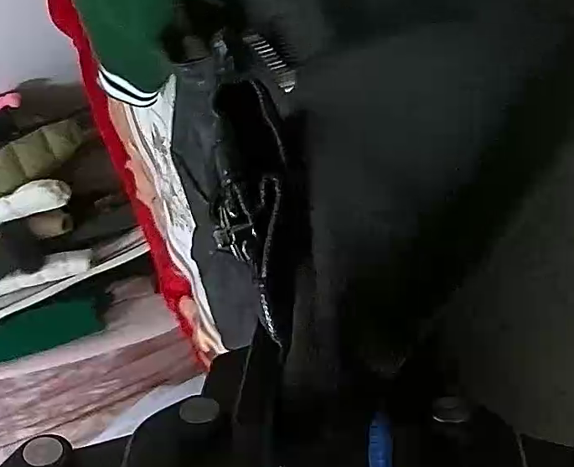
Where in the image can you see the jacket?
(409, 75)

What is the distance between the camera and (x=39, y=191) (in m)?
1.502

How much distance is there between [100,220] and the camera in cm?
168.3

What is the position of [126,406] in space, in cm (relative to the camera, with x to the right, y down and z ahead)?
(-63.7, 69.7, 191.6)

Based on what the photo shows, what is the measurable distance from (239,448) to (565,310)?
0.123 meters

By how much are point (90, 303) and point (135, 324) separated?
17.8 cm

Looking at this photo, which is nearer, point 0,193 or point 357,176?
point 357,176

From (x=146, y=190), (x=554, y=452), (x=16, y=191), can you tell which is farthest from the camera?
(x=16, y=191)

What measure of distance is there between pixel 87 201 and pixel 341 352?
6.024 feet

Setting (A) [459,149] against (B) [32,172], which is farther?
(B) [32,172]

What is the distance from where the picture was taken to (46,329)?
1679 mm

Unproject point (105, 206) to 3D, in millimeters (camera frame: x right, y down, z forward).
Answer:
(-644, -82, 1752)

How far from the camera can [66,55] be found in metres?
1.680

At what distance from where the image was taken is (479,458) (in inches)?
2.64

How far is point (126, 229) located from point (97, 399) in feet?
2.411

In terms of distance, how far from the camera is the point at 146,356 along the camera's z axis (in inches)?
74.04

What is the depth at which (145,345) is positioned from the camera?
1874 millimetres

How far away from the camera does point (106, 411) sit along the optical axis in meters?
1.911
